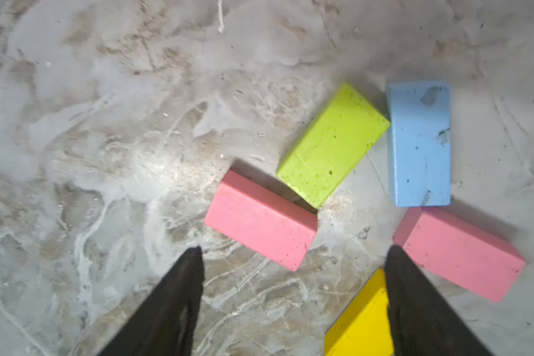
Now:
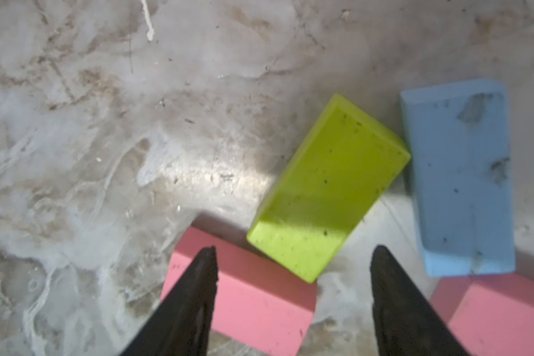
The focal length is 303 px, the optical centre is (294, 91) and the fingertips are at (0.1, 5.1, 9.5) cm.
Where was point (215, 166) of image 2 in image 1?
[253, 125]
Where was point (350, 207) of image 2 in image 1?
[348, 155]
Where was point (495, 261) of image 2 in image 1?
[438, 197]
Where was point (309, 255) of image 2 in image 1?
[318, 188]
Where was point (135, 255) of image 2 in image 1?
[181, 191]
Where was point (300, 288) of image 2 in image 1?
[306, 217]
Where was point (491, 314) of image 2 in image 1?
[433, 234]
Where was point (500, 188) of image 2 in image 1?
[443, 148]
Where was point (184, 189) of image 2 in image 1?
[228, 141]
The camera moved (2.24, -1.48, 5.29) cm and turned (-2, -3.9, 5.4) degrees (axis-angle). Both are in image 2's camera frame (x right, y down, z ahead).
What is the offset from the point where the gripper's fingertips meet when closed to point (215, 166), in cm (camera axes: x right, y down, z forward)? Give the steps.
In image 1: (253, 125)
Lens distortion: small
With the camera's turn undone = (253, 125) rotated by (2, 3.9, -5.4) degrees = (277, 117)
Shift in x = 277 - 215 = 62 px
Pixels from centre = 277 - 294 = -17 px
Depth = (focal length * move right - pixels from centre * move ahead) / shift = (303 * 2.24 - (-17) * 5.29) / 62 = (678.72 - (-89.93)) / 62 = 768.65 / 62 = 12.4 cm
Right of the camera: about -3.3 cm
Down from the camera: about 2.8 cm
From the fingertips = (right, down, depth) - fingertips = (-3.3, 2.8, 12.4) - (0.1, 5.1, 9.5) = (-3.4, -2.3, 2.9) cm
If I closed now, would that point be between the fingertips? no
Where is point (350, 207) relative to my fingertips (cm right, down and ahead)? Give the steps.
In image 1: (348, 155)
Lens distortion: small
With the camera's turn undone = (348, 155) rotated by (2, 3.9, -5.4) degrees = (375, 139)
Shift in y = 139 - 207 = -68 px
Pixels from centre = 139 - 91 = 48 px
Depth = (focal length * move down - pixels from centre * move ahead) / shift = (303 * (-1.48) - 48 * 5.29) / (-68) = (-448.44 - 253.92) / (-68) = -702.36 / (-68) = 10.3 cm
Right of the camera: about 1.9 cm
Down from the camera: about 3.7 cm
From the fingertips = (right, down, depth) - fingertips = (1.9, 3.7, 10.3) - (0.1, 5.1, 9.5) = (1.8, -1.4, 0.8) cm
If I closed now, would that point be between the fingertips? maybe
